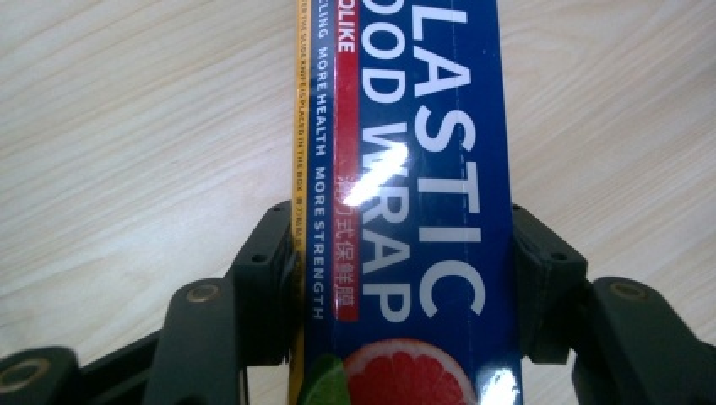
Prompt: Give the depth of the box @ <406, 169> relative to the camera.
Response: 2.9 inches

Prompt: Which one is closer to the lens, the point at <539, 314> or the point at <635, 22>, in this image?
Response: the point at <539, 314>

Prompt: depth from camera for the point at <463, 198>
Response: 3.0 inches

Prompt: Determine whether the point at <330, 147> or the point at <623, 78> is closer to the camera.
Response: the point at <330, 147>

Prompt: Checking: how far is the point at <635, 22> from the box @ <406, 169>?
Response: 8.6 inches

